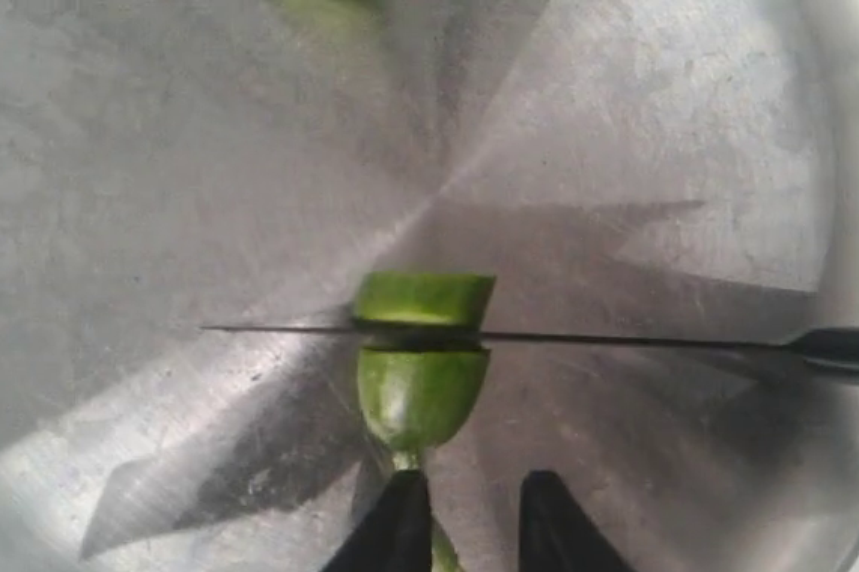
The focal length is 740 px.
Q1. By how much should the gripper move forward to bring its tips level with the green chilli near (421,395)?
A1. 13 mm

